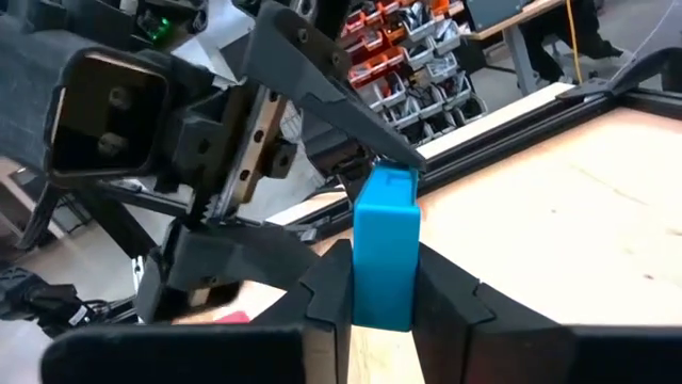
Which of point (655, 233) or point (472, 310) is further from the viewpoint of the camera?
point (655, 233)

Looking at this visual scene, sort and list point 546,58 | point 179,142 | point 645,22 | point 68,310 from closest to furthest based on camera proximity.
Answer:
1. point 179,142
2. point 68,310
3. point 546,58
4. point 645,22

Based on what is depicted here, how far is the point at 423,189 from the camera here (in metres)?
0.495

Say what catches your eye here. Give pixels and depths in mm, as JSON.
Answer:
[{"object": "teal block", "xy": [384, 244], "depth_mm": 81}]

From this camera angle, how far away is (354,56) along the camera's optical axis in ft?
6.576

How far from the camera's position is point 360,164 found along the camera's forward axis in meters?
0.494

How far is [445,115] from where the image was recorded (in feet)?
6.679

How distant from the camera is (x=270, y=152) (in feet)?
0.566

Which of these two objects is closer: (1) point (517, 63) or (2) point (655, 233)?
(2) point (655, 233)

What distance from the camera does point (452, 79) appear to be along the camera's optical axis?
1.970m

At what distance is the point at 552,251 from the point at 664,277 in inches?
3.01

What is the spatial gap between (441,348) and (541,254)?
0.287 m

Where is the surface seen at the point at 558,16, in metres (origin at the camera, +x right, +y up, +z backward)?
(1.173, 0.963, -1.849)

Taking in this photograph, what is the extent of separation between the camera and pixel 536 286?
0.930 ft

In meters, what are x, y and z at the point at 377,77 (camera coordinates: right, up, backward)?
(0.206, 0.688, -2.026)

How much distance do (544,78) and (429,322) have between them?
2.434 metres

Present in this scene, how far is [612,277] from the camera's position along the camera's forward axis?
10.16 inches

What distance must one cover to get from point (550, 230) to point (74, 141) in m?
0.361
